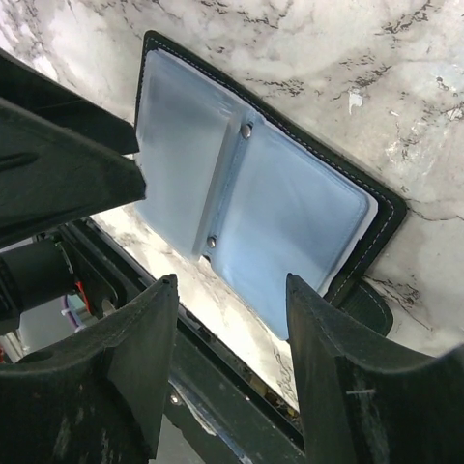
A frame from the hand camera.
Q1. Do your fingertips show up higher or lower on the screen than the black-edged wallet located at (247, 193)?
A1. lower

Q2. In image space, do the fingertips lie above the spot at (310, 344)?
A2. yes

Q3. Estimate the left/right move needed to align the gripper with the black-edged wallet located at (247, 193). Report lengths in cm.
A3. 0.7 right

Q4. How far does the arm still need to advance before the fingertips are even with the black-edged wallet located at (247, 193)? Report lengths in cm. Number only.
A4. 4.8

